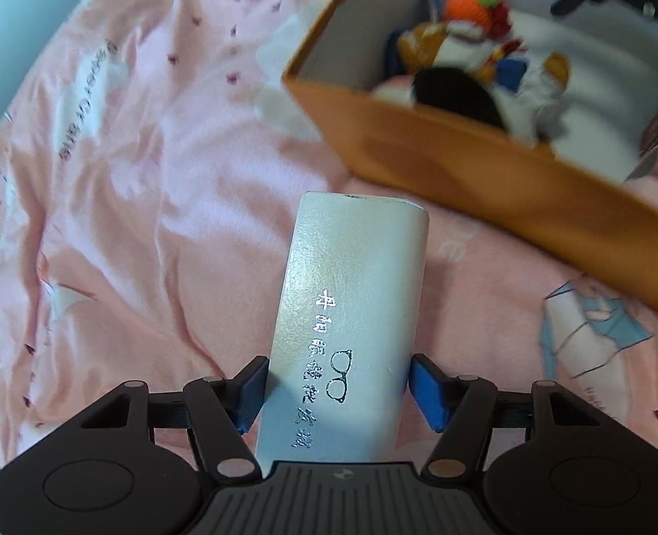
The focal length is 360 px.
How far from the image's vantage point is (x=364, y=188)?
24.2 centimetres

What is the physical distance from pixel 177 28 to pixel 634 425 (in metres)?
0.570

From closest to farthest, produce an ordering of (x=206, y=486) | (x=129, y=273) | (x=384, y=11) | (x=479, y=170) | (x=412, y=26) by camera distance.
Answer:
(x=206, y=486)
(x=479, y=170)
(x=384, y=11)
(x=412, y=26)
(x=129, y=273)

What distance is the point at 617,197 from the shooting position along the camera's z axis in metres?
0.096

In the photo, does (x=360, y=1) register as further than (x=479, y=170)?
Yes

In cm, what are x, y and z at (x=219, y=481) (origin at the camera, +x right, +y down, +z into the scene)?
(-2.1, 4.0, 5.7)

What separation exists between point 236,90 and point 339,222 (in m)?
0.184

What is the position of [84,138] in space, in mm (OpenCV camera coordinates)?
(-323, -172, 372)

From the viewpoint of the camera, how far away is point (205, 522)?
0.147 feet

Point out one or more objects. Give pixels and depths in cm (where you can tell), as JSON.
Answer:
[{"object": "orange box", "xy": [510, 192], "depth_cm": 14.8}, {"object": "silver-white glasses case", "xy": [351, 312]}]

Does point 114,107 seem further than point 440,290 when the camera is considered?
Yes

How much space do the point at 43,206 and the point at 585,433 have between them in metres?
0.554

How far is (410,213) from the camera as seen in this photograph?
136mm

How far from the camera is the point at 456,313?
0.640ft

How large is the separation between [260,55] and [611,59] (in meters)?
0.297

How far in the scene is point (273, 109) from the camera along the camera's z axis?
0.800ft

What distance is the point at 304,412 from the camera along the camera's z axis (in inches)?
5.03

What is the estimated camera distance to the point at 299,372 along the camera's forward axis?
0.132 m
